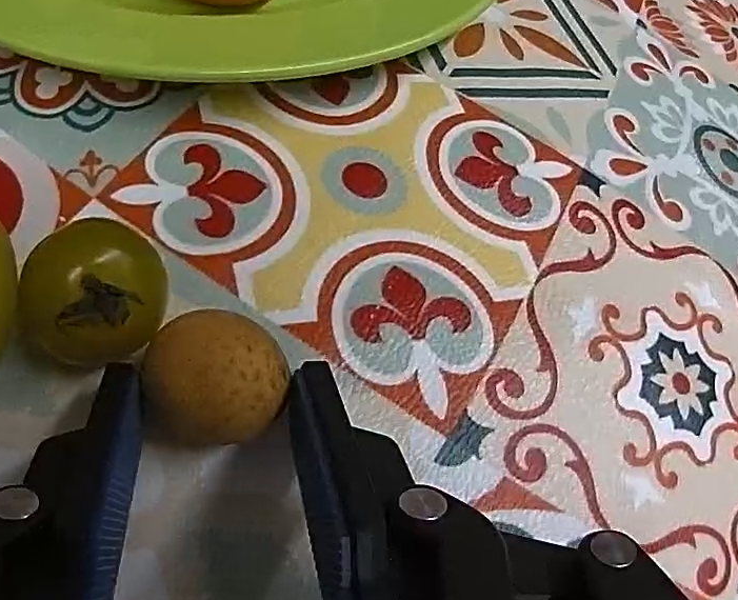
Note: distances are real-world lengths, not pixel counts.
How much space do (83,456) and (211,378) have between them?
0.091 feet

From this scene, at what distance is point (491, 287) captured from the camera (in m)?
0.157

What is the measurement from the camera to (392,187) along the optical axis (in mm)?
164

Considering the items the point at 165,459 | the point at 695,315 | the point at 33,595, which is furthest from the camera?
the point at 695,315

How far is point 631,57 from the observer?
21.3 centimetres

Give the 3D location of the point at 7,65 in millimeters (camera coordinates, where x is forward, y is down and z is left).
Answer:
(157, -67, 102)

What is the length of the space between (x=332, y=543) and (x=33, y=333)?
0.231 feet

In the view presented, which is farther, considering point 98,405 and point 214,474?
point 214,474

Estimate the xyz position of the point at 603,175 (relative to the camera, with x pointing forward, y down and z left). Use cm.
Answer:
(18.3, -3.4, -7.1)

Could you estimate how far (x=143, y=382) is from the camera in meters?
0.115

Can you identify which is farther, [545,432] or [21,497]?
[545,432]

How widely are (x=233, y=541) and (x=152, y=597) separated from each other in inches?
0.76

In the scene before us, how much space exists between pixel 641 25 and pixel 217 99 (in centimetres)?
17.1

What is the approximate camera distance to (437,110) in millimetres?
179

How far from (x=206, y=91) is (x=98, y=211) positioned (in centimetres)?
4.8

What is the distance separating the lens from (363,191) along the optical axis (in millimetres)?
161

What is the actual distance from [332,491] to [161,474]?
0.050m

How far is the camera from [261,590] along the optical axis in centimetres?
11.6

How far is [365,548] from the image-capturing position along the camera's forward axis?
0.079 metres

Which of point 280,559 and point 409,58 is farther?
point 409,58

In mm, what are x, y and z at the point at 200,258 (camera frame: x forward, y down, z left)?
(144, -9, 38)

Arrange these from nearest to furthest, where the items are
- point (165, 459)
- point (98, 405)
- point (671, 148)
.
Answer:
point (98, 405) → point (165, 459) → point (671, 148)

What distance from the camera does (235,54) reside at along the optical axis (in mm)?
148
